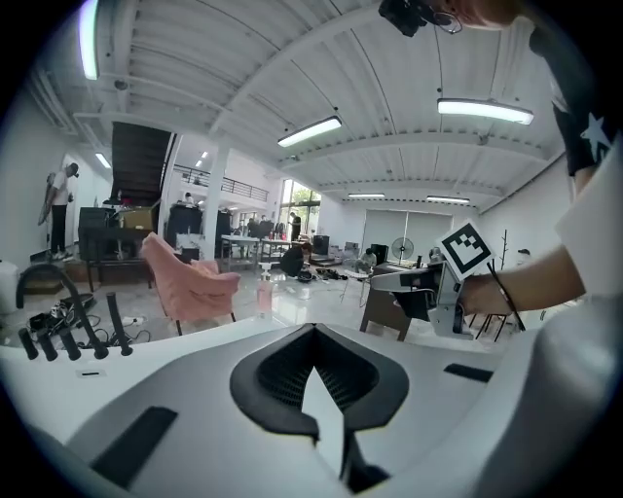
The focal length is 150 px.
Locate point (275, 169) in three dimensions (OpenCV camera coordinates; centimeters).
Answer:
(-98.1, -217.6, 359.5)

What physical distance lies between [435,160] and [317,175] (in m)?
3.233

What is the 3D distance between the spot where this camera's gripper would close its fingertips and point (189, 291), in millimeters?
1140

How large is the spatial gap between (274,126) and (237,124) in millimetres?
748

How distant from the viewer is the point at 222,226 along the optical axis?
298.5 cm

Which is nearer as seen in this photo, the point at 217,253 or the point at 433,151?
the point at 433,151

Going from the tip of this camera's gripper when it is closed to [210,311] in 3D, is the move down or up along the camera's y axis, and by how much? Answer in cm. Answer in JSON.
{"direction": "down", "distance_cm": 43.8}

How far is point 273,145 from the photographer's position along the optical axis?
2868 mm

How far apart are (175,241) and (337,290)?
3111 mm

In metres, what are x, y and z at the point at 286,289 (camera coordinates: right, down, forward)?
(-0.484, 0.745, 2.682)

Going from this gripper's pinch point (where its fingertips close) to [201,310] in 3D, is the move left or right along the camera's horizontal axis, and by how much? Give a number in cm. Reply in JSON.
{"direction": "left", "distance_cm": 84.6}

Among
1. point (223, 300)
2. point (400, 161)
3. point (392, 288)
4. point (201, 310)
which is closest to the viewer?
point (392, 288)

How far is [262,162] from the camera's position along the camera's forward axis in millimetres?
3239

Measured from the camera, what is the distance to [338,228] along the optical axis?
17.959ft

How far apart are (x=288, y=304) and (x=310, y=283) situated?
1.192 meters

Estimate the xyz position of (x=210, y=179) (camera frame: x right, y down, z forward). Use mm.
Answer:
(-2024, -1412, 2404)

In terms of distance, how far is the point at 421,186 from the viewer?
3.231m

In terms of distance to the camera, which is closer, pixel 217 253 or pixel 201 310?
pixel 201 310

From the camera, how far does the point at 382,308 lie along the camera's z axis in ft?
4.471

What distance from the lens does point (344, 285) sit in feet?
11.092

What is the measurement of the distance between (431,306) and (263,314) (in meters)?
0.620

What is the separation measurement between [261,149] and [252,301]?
11.112 ft

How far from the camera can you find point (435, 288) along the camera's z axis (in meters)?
0.170

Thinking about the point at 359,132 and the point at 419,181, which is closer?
the point at 359,132

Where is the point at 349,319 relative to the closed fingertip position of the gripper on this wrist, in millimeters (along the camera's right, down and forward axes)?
(506, 899, 1745)

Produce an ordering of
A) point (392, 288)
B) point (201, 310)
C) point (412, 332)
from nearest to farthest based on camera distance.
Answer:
point (392, 288)
point (201, 310)
point (412, 332)

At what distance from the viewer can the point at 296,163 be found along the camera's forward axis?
3.259 m
